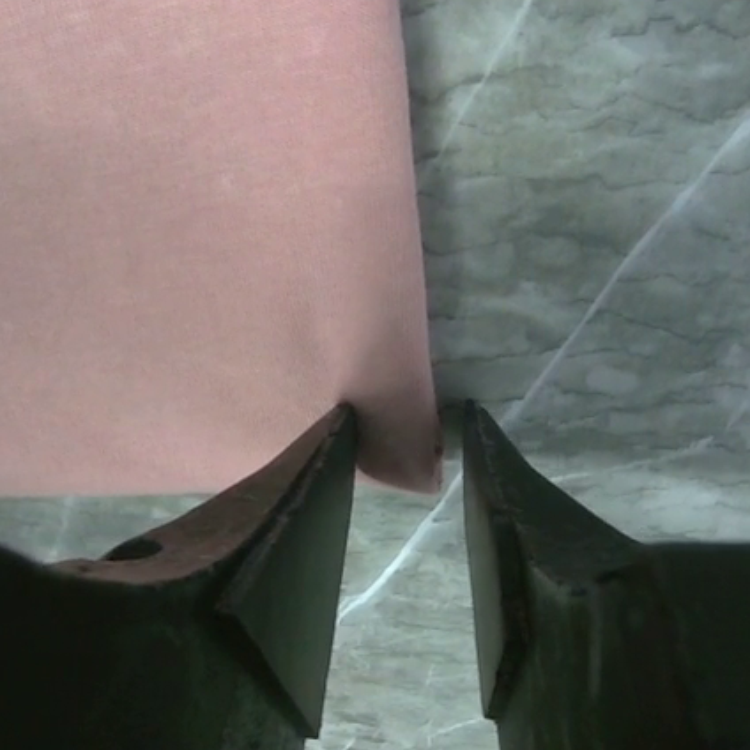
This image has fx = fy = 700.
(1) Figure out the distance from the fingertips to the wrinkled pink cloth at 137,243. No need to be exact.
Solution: Approx. 0.07 meters.
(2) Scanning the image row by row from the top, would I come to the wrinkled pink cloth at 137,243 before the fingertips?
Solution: Yes.
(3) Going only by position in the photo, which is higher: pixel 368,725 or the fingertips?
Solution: The fingertips.
